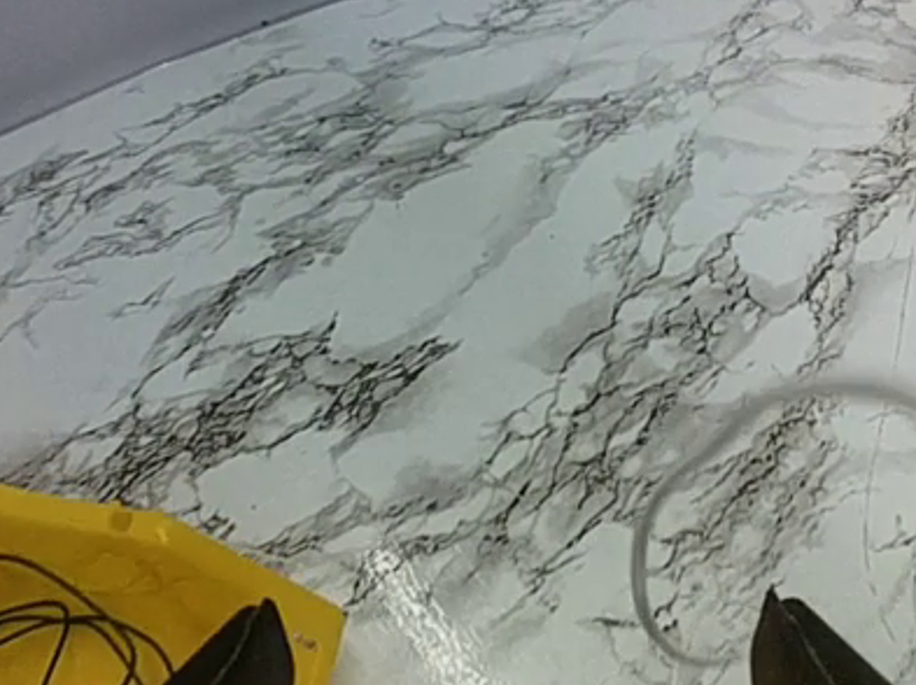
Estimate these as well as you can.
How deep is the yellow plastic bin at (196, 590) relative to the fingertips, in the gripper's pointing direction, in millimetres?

82

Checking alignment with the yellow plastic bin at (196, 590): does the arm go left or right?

left

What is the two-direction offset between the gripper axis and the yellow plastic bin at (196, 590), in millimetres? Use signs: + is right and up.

(-96, -95)

